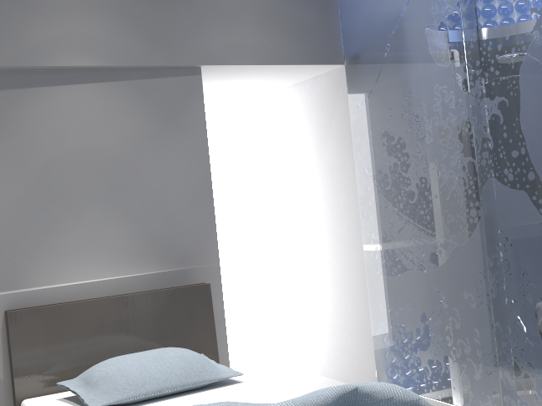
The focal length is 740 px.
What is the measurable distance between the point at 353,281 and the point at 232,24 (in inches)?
68.6

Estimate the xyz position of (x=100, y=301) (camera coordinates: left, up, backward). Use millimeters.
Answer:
(827, -481, -3549)

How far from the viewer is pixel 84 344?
3493mm

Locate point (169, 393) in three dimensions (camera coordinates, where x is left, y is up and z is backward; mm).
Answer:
(430, -812, -3136)

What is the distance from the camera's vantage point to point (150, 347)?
143 inches

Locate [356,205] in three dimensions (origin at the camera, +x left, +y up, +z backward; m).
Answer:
(-0.52, -0.02, -4.58)

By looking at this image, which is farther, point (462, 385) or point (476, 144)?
point (462, 385)

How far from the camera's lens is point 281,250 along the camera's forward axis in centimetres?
547

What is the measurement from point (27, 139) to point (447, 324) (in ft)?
7.70

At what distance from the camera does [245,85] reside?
16.1 ft

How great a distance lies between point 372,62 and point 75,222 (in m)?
1.90

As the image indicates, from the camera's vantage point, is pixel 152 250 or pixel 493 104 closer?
pixel 493 104

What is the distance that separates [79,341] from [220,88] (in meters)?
2.10

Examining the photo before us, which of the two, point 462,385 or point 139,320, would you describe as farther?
point 462,385

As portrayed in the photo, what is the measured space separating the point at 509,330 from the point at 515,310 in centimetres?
11

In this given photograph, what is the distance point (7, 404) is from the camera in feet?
11.1

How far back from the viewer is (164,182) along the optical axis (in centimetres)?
397

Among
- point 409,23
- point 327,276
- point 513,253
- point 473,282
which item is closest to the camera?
point 513,253

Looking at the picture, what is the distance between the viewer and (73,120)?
375cm

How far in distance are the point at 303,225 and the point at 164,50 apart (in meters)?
1.74

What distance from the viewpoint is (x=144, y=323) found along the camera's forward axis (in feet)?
11.9

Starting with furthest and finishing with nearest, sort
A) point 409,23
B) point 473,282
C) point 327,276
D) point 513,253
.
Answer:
1. point 327,276
2. point 409,23
3. point 473,282
4. point 513,253

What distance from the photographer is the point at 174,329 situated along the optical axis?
3.71m
